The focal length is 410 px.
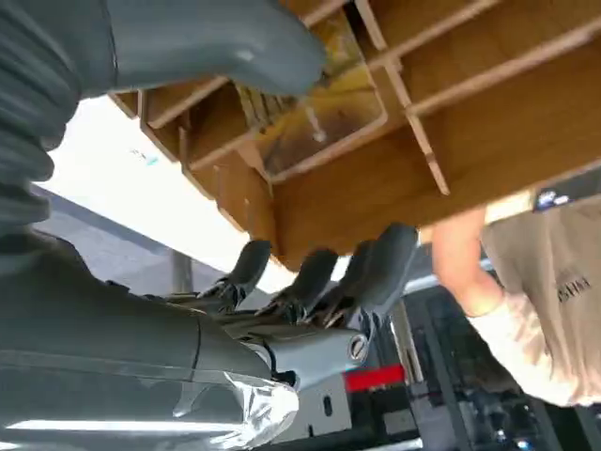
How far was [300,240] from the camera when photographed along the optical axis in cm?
23.2

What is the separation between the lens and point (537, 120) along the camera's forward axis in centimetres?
18.5

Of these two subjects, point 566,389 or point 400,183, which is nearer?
point 400,183

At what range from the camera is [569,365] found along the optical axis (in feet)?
2.12

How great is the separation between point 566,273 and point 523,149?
0.66m

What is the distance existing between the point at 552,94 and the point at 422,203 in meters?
0.08

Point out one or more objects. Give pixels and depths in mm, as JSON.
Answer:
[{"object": "box", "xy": [488, 141], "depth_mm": 193}, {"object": "yellowish card", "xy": [323, 107], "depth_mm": 156}]

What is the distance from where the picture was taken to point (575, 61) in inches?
7.30

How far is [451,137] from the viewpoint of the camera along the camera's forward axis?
205mm

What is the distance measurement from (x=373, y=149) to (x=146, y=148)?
177mm

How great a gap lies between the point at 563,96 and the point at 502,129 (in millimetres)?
30

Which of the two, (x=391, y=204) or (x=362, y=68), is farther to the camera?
(x=391, y=204)

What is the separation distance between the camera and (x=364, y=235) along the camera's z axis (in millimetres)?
210

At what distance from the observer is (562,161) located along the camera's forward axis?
172 millimetres

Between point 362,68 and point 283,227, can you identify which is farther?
point 283,227

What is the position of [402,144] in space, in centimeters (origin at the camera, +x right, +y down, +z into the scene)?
(5.6, -4.4, 21.9)

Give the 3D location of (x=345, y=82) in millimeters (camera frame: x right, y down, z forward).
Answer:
(17, -53, 151)

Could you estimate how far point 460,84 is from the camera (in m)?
0.16
